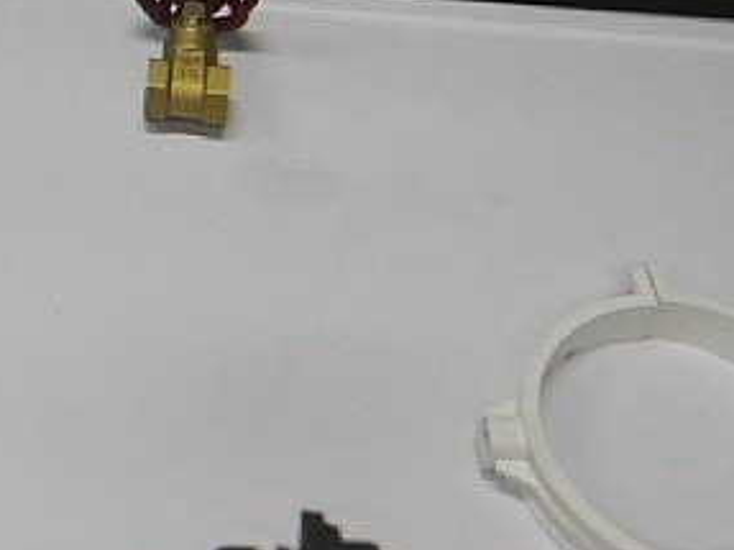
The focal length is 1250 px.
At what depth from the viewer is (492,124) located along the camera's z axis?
1.813ft

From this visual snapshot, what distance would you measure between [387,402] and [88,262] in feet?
0.403

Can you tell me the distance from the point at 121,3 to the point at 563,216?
21.9 cm

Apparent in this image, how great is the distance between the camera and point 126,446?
1.343 feet

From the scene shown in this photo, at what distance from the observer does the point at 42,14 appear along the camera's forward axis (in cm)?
55.1

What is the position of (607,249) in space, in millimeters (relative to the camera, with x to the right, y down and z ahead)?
(96, -10, 513)

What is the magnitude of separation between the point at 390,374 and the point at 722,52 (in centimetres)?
26.8

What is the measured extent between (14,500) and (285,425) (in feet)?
0.308

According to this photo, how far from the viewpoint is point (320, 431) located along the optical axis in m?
0.427

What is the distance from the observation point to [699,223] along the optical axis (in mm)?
531

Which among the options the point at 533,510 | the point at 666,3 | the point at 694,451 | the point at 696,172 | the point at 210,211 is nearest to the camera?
the point at 533,510

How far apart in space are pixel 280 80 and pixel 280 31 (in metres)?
0.033

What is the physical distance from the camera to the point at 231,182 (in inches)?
19.78

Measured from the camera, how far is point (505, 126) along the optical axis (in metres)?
0.552

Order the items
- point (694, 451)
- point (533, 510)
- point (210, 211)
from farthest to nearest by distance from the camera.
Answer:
point (210, 211) > point (694, 451) > point (533, 510)

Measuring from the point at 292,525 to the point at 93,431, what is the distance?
0.243 ft

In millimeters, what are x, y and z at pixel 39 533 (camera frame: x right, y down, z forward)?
(-102, 80, 382)

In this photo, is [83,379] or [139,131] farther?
[139,131]

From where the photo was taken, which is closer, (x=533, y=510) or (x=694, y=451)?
(x=533, y=510)

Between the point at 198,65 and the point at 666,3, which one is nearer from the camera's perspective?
the point at 198,65

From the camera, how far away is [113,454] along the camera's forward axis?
406 mm

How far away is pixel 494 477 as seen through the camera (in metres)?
0.427

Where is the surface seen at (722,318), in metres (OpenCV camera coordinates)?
(0.131, 0.017, 0.476)
